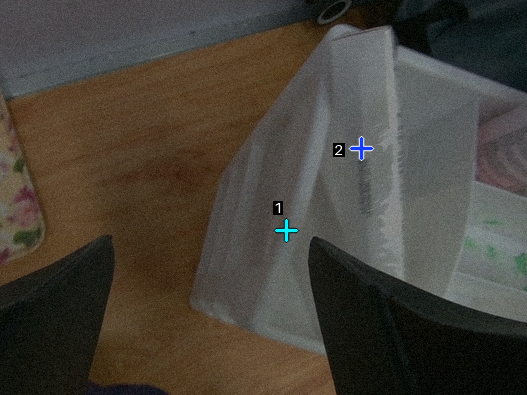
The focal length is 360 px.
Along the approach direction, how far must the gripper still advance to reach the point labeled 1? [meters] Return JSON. {"estimate_m": 0.016}
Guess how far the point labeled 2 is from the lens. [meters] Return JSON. {"estimate_m": 0.169}
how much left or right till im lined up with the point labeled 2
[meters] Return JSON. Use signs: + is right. {"right_m": 0.071}
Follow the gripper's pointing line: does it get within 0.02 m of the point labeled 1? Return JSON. {"estimate": false}
